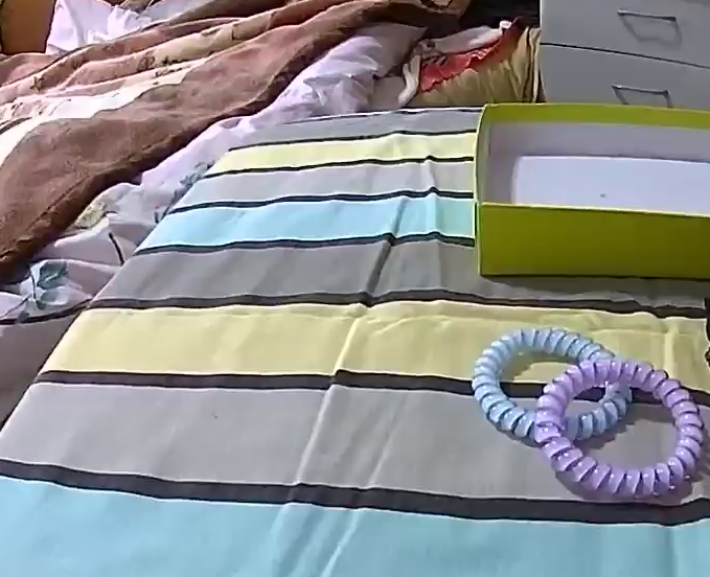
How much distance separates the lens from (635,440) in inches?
7.28

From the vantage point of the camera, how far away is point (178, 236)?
1.184 feet

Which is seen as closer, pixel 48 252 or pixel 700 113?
pixel 700 113

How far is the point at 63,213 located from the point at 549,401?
530 mm

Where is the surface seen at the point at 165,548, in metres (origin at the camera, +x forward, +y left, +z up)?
(0.181, 0.061, -0.075)

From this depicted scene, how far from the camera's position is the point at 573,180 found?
34.5cm

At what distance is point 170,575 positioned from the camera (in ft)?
0.564

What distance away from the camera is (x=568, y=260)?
0.261 metres

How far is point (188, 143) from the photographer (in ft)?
2.270

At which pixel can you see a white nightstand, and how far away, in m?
[651,32], 0.950 m

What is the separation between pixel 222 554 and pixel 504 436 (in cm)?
9.5

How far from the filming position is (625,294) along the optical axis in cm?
25.0

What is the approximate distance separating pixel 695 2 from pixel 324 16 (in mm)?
590

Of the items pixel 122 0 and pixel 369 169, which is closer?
pixel 369 169

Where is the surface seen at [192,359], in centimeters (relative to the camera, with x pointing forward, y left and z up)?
(25.9, 6.7, -2.6)

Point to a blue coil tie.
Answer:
(505, 377)

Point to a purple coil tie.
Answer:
(621, 440)

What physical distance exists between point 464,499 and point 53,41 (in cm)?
217.1

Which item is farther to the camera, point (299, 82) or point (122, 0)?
point (122, 0)

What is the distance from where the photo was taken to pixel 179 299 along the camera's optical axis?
0.988ft
